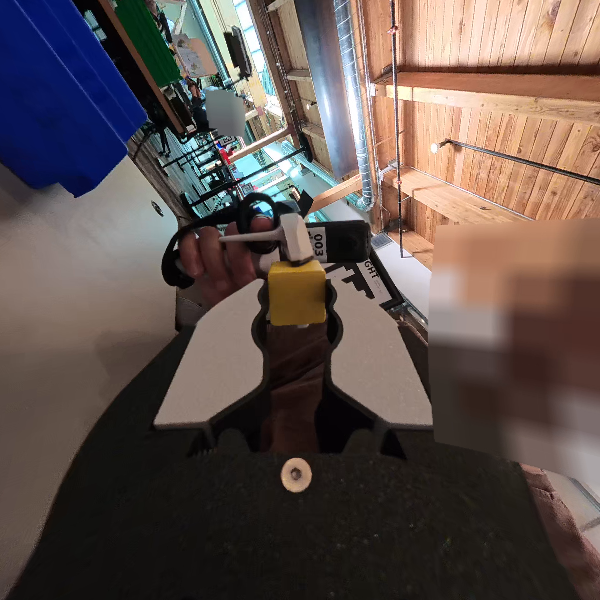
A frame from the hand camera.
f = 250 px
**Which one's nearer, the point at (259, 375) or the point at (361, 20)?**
the point at (259, 375)

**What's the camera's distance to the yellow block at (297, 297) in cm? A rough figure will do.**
13cm

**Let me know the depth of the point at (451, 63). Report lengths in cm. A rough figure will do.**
270cm

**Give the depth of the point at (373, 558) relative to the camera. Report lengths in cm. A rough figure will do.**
4cm

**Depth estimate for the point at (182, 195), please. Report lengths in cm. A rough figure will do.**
341cm

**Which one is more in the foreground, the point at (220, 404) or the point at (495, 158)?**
the point at (220, 404)

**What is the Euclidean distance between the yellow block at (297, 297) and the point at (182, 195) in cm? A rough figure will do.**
391cm

